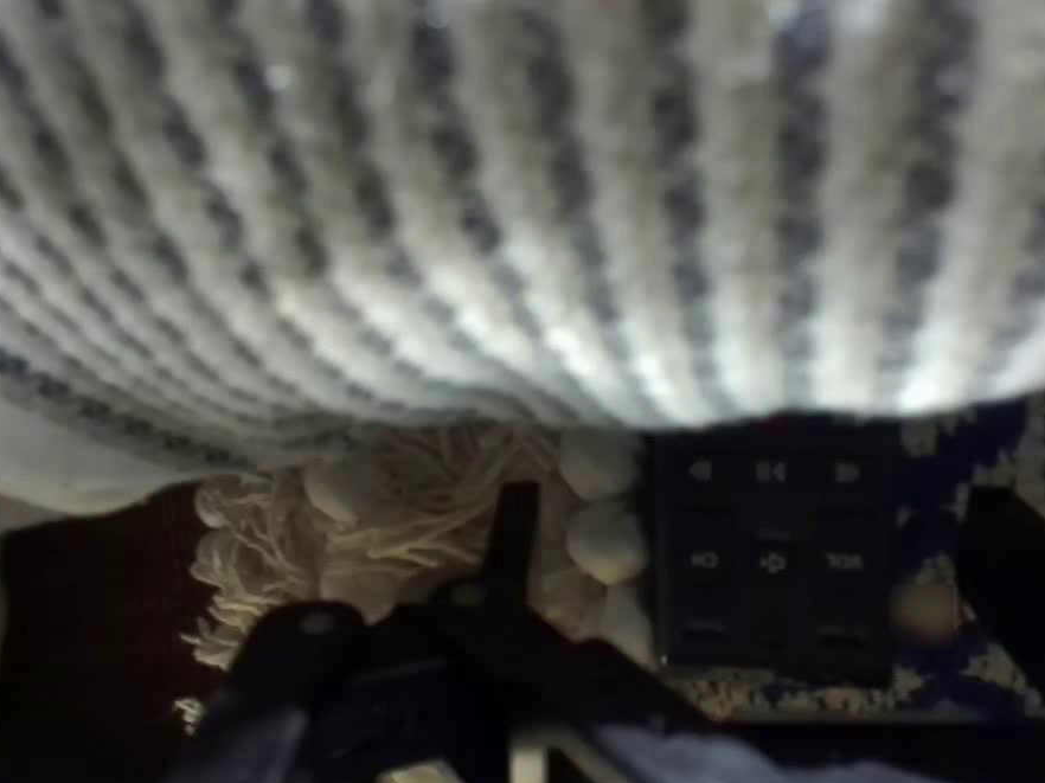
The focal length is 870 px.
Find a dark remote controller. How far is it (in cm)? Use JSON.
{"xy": [771, 493], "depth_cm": 17.2}
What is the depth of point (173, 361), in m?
0.09
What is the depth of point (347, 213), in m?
0.06
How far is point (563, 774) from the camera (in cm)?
10.1
